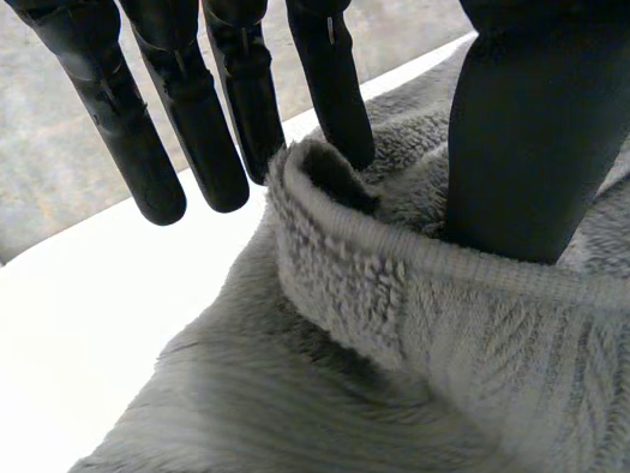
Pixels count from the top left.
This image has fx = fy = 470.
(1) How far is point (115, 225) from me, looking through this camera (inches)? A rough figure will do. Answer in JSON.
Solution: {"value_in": 22}
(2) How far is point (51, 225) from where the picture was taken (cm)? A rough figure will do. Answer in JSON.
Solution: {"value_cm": 66}
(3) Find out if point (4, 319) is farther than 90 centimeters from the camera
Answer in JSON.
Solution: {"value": false}
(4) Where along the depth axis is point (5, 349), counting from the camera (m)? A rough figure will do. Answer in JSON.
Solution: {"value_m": 0.36}
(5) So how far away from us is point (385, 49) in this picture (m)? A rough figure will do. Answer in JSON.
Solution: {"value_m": 0.65}
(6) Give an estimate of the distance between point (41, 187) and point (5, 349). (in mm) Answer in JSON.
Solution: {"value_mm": 338}
